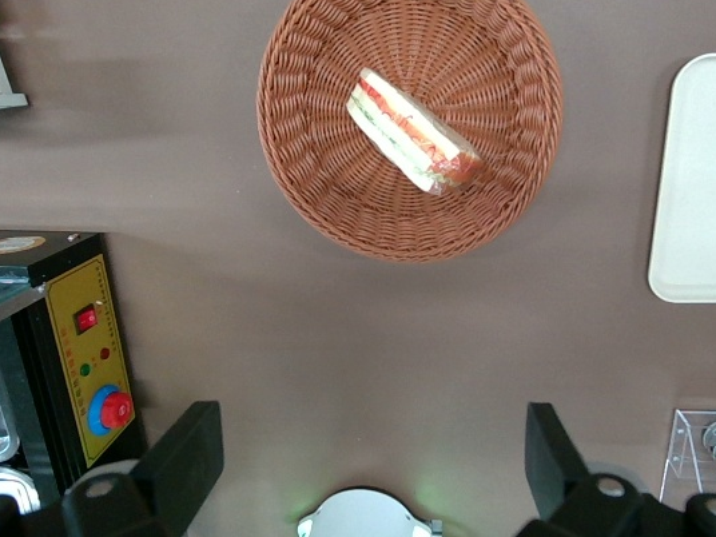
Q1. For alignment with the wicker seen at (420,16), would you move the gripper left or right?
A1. right

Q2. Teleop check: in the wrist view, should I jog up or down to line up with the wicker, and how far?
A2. up 21.7 cm

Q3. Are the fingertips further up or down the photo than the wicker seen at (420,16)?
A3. down

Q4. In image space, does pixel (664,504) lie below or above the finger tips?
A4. below

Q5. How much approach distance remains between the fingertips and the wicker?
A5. 38.8 cm

